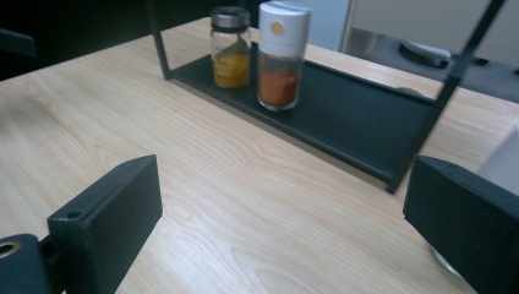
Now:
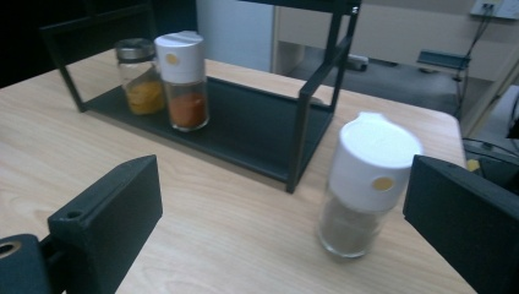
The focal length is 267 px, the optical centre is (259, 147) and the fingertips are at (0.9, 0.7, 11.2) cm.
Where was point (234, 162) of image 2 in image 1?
[325, 150]
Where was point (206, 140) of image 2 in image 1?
[295, 122]
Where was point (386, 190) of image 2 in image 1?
out of view
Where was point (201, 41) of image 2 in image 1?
[309, 10]
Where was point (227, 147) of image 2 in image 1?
[316, 133]
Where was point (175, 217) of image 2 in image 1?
[263, 200]
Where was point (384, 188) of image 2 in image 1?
out of view
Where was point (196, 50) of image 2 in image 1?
[304, 21]
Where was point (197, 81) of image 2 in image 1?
[298, 56]
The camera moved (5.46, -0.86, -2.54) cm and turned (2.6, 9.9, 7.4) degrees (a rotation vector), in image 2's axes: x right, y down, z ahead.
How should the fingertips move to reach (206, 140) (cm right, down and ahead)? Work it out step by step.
In image 1: (295, 122)
Lens distortion: small
Corrected for the turn = (295, 122) rotated by (-2.6, -9.9, -7.4) degrees = (246, 133)
Disparity in x = 246 - 206 = 40 px
Pixels from centre = 246 - 259 = -13 px
Depth = (focal length * move right - pixels from centre * move ahead) / disparity = (267 * 5.46 - (-13) * (-2.54)) / 40 = (1457.82 - 33.02) / 40 = 1424.8 / 40 = 35.6 cm
Right of the camera = (x - centre x) * depth / focal length = (206 - 259) * 35.6 / 267 = -7.1 cm
Down from the camera = (y - centre y) * depth / focal length = (140 - 147) * 35.6 / 267 = -0.9 cm
From the fingertips = (right, down, depth) - fingertips = (-7.1, -0.9, 35.6) - (0.9, 0.7, 11.2) = (-8.0, -1.6, 24.4) cm
Between the fingers? no
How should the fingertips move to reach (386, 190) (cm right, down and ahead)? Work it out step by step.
In image 1: out of view, so can't triangulate
Depth ≈ 17.7 cm
Right of the camera = (x - centre x) * depth / focal length = (386 - 259) * 17.7 / 267 = 8.4 cm
Down from the camera = (y - centre y) * depth / focal length = (190 - 147) * 17.7 / 267 = 2.9 cm
From the fingertips = (right, down, depth) - fingertips = (8.4, 2.9, 17.7) - (0.9, 0.7, 11.2) = (7.5, 2.2, 6.5) cm
Between the fingers? no
